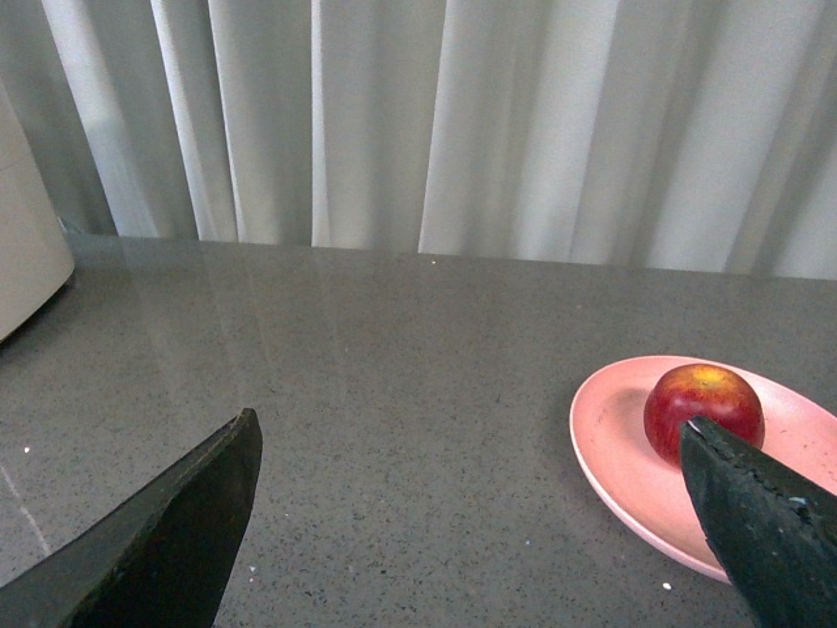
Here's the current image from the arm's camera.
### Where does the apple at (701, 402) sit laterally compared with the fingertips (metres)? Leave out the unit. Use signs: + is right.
0.192

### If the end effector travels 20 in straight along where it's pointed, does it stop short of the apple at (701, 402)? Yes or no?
no

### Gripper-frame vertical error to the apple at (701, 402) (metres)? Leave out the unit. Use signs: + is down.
0.163

